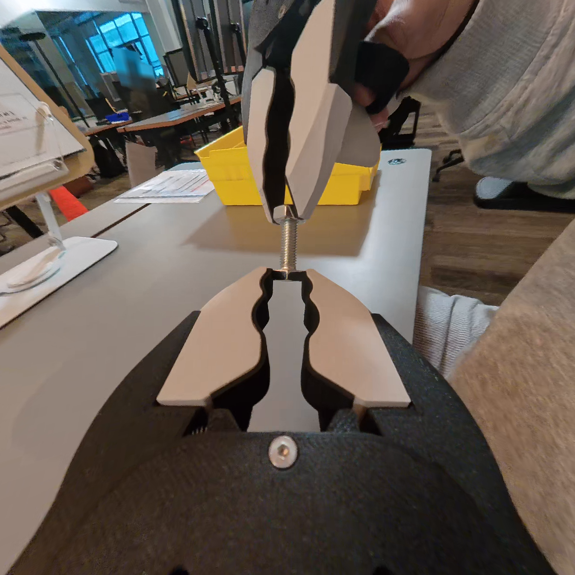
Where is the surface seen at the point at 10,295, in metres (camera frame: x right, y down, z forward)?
(-0.423, 0.012, 0.368)

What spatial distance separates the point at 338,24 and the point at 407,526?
0.158 metres

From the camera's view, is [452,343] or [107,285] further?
[107,285]

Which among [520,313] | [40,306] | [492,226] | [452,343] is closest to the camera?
[520,313]

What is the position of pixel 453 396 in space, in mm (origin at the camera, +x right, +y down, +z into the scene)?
(44, 29, 64)

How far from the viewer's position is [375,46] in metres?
0.116

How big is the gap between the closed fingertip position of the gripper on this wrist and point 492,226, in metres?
1.825

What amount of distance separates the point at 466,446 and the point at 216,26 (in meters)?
1.552

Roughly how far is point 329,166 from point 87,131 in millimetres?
4776

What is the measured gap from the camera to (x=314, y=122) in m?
0.106

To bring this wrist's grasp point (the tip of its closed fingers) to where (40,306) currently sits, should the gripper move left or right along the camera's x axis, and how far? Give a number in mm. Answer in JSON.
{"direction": "left", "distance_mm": 347}

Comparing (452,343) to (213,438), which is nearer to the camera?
(213,438)

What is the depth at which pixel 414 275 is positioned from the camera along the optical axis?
0.263m

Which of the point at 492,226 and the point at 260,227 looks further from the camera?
the point at 492,226

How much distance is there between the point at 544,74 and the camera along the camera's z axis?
16.0 cm

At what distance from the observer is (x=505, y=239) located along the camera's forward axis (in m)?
1.341

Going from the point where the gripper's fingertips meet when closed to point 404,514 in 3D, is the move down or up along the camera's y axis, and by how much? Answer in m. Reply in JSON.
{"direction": "down", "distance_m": 0.049}

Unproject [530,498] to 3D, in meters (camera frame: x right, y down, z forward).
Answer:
(0.129, 0.112, 0.128)

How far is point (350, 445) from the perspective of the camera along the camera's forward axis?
0.167 feet

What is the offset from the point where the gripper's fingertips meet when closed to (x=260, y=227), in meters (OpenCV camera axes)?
(-0.044, -0.091, 0.257)

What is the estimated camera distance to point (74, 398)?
0.220 metres

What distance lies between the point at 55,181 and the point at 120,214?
0.229 metres

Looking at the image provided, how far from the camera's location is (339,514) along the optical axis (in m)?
0.042

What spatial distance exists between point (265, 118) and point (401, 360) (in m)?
0.141

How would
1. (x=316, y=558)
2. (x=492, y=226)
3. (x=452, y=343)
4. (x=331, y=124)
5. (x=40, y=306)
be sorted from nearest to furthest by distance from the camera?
(x=316, y=558) → (x=331, y=124) → (x=452, y=343) → (x=40, y=306) → (x=492, y=226)

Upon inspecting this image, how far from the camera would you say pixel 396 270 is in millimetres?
272

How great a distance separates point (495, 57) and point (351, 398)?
0.237 m
